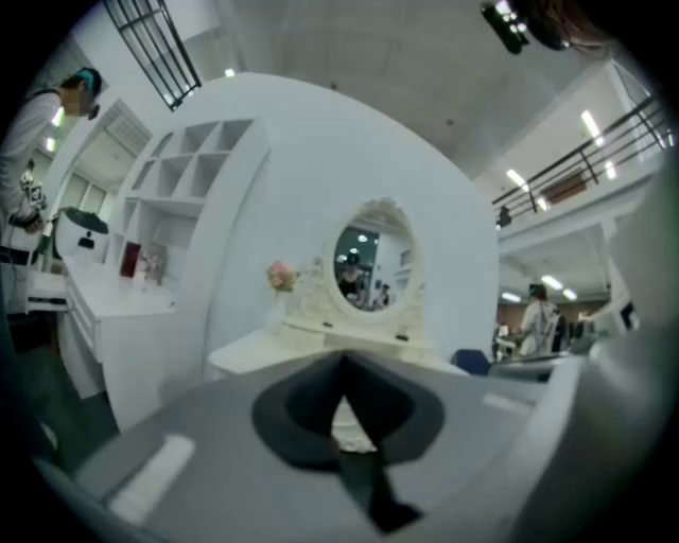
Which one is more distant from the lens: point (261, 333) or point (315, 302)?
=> Point (315, 302)
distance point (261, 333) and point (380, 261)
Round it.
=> 69 cm
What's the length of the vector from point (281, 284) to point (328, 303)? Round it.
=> 24 cm
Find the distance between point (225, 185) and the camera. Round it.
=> 65 cm
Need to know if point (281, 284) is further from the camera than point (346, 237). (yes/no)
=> No
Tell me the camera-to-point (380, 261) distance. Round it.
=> 85 cm
